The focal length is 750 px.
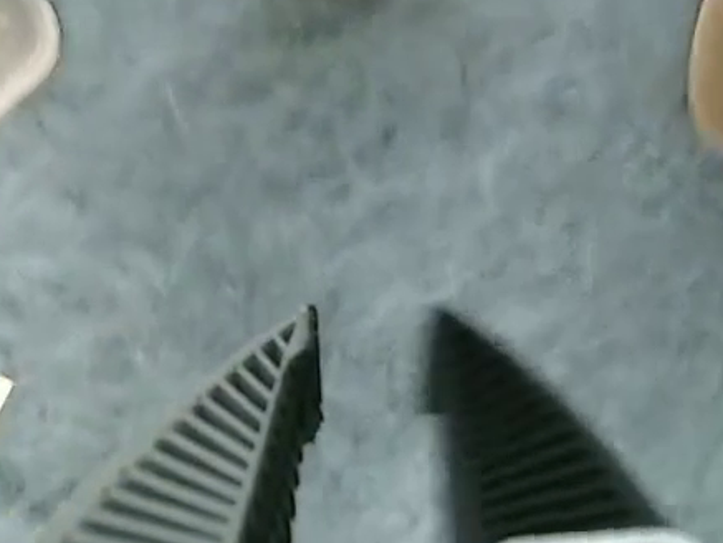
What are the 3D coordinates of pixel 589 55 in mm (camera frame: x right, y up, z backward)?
(69, 65, -220)

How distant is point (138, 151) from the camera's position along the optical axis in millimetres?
219

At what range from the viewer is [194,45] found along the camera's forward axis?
0.22 meters

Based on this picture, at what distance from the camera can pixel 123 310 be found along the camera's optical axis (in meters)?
0.22

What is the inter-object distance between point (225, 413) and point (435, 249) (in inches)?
4.83

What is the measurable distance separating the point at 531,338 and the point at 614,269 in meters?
0.03

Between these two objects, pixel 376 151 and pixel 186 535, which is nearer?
pixel 186 535

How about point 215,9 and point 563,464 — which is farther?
point 215,9

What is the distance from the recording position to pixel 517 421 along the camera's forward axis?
10.4 cm

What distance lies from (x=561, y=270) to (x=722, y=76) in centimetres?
7.4

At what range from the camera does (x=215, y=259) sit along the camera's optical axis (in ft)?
0.72

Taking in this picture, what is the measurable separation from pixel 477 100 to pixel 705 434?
0.12 metres

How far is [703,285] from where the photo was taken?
0.22 metres

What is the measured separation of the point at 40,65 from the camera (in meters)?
0.21

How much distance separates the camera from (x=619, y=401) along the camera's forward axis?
0.22m

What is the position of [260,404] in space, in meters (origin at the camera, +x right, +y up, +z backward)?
(-0.015, -0.020, -0.111)

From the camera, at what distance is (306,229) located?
0.22 m

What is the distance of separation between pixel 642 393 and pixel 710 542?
0.05m

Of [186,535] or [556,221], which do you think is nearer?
[186,535]

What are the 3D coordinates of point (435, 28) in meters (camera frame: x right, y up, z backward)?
(0.022, 0.073, -0.220)

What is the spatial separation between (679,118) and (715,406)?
3.38 inches
